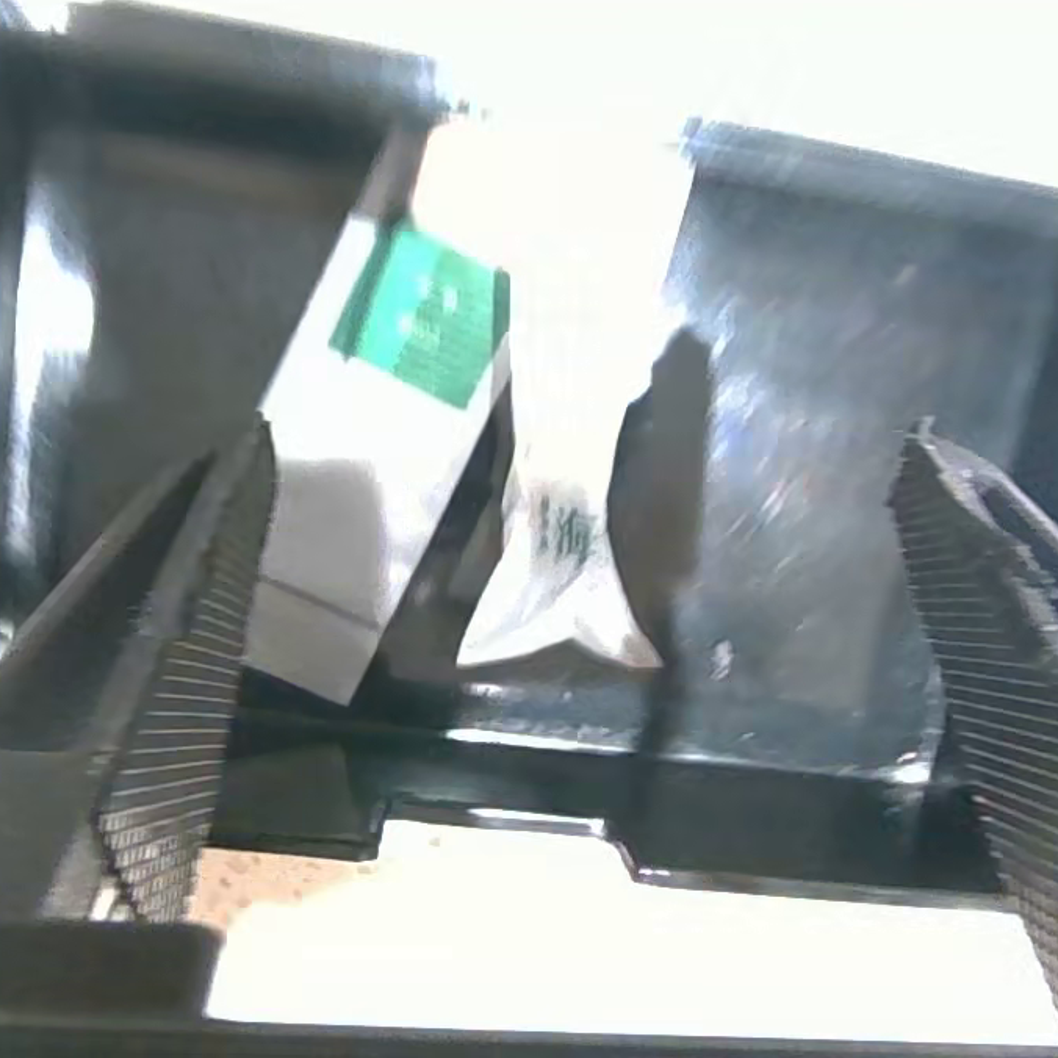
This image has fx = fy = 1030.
- I need the width of the green label at (x=421, y=324).
- approximately 0.030 metres
